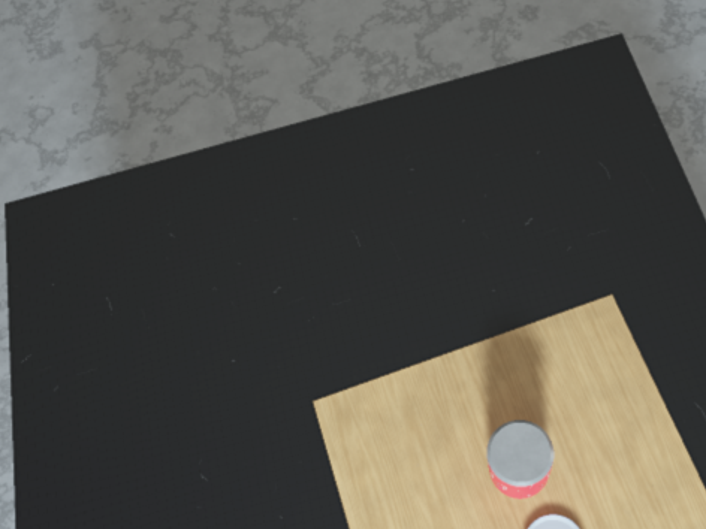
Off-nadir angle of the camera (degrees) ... 28
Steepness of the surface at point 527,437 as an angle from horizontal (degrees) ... 0
